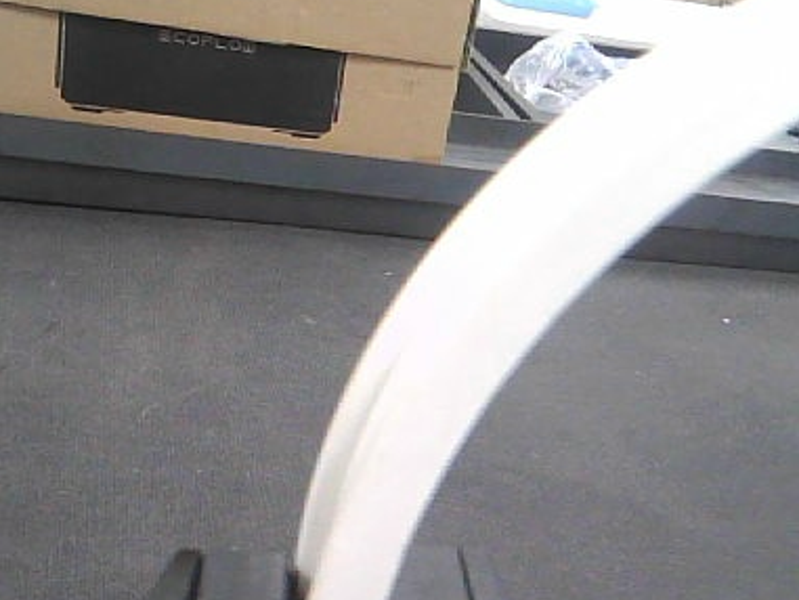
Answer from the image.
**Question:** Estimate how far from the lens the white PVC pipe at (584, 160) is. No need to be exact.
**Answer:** 0.09 m.

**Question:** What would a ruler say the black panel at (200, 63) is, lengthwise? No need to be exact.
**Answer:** 0.24 m.

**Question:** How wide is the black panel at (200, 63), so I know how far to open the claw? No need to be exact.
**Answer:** 0.07 m.

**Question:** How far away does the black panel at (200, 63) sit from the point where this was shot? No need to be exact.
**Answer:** 0.88 m.

